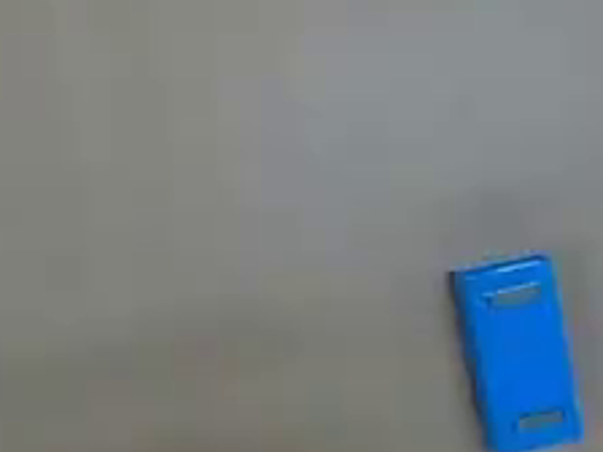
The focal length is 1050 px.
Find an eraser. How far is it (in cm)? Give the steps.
Position in the image: (518, 356)
Opposite edges: (467, 365), (568, 347)
Span in pixels = √((568 - 467)² + (365 - 347)²) = 103 px
Real span ≈ 5.7 cm
Depth = focal length × real span / span in pixels = 1050 × 5.7 / 103 = 58.1 cm
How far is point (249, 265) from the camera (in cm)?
61.4
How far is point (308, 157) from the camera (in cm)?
61.0
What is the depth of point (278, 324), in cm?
61.6
